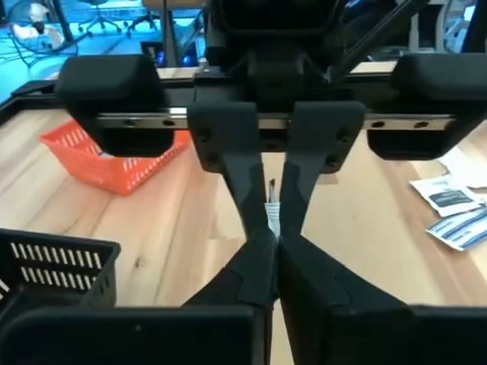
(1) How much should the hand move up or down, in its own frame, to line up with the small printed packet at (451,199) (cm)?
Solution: The gripper should go 7.2 centimetres down.
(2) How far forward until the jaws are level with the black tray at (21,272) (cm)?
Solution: Estimated 12.4 centimetres.
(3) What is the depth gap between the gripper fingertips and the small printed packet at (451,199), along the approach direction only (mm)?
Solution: 213 millimetres in the pointing direction.
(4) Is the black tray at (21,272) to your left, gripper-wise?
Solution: yes
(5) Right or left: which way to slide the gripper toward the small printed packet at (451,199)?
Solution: I'd say right.
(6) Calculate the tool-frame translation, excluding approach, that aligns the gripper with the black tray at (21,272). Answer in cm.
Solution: It's 19.0 centimetres left and 9.9 centimetres down in the gripper's frame.
